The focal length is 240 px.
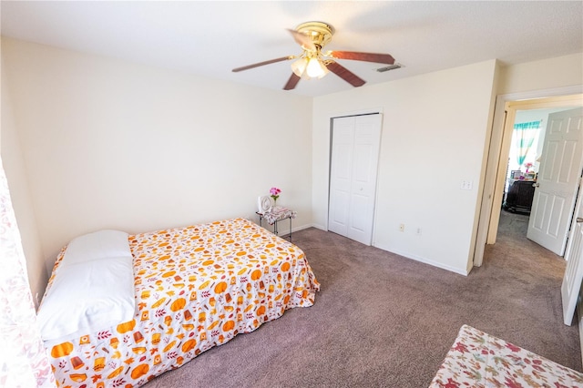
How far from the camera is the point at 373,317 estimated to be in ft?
7.10

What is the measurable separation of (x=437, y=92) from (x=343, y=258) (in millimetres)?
2302

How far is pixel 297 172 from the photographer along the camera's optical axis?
13.5 feet

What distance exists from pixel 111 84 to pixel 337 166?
304cm

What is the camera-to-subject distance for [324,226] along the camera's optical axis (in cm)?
434

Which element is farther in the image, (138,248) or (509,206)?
(509,206)

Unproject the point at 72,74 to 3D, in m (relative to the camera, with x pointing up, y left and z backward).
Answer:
(1.08, 1.97, -2.18)

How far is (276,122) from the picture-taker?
368cm

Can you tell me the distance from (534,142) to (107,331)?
8.09m

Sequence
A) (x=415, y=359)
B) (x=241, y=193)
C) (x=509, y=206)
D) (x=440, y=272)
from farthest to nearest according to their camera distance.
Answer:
(x=509, y=206), (x=241, y=193), (x=440, y=272), (x=415, y=359)

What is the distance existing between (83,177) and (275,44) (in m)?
2.18

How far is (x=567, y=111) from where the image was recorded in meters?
3.29

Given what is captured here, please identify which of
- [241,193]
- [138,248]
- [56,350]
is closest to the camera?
[56,350]

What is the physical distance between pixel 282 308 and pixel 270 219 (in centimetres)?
140

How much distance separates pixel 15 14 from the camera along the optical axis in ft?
5.18

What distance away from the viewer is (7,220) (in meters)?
0.86

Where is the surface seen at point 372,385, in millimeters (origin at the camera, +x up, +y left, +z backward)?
(-1233, -518, -1558)

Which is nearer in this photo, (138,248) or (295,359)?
(295,359)

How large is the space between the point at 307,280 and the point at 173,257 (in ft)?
4.11

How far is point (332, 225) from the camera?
422 cm

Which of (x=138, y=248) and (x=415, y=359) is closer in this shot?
(x=415, y=359)

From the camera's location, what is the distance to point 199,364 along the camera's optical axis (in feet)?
5.65

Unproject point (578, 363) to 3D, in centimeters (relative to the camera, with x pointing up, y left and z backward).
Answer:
(-118, -200, -169)
